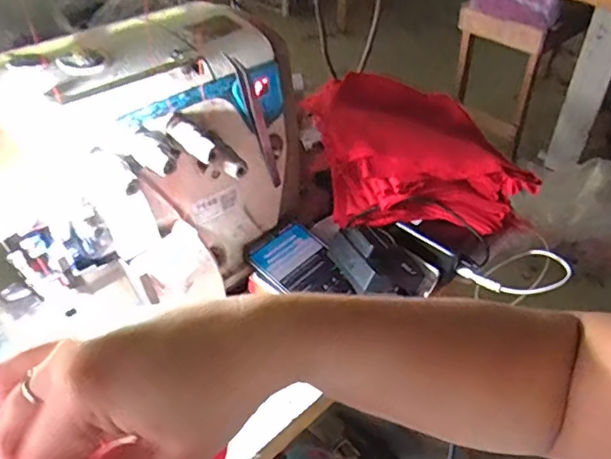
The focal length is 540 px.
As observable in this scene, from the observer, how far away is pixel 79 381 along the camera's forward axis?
19.7cm

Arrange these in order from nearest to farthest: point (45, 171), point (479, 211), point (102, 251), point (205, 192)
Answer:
point (45, 171) < point (102, 251) < point (205, 192) < point (479, 211)

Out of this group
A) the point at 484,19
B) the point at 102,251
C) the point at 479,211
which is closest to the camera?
the point at 102,251

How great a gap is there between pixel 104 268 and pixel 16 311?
0.222 ft

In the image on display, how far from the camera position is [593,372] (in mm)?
264

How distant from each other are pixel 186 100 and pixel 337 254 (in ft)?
0.67

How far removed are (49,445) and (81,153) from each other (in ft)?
0.79

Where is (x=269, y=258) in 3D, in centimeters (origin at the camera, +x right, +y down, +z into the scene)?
(-3.5, 3.1, 55.9)

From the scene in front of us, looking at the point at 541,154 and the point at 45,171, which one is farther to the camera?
the point at 541,154

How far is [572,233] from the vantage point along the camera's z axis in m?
1.73

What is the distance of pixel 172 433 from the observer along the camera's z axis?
0.21 meters

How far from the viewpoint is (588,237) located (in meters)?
1.71

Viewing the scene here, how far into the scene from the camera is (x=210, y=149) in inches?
16.42

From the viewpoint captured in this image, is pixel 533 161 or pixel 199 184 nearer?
pixel 199 184

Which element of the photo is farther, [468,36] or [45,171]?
[468,36]

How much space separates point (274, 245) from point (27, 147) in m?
0.26

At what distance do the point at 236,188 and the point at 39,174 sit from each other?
0.18 metres

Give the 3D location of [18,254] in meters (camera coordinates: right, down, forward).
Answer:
(-0.204, 0.020, 0.410)

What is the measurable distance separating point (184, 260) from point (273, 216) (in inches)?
4.99

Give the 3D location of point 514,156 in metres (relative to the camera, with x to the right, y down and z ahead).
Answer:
(0.822, -0.282, 2.098)

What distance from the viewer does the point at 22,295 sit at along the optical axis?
0.43 meters

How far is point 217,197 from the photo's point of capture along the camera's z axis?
50.2 cm

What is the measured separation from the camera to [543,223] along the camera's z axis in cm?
173.5
